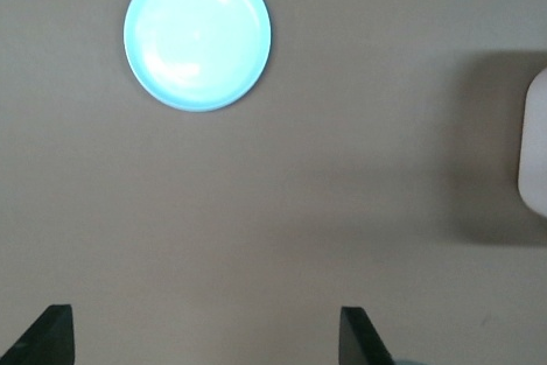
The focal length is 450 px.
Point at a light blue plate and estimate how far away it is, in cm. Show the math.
Position in the image: (198, 19)
Edge pixels: (124, 35), (270, 35)
Size in the image = 270 - 124 = 146 px
True size ≈ 18.5 cm
Depth = focal length × true size / size in the image = 450 × 18.5 / 146 = 57.0 cm
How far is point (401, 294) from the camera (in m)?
0.618
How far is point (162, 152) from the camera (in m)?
0.604
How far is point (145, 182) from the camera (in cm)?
60.9
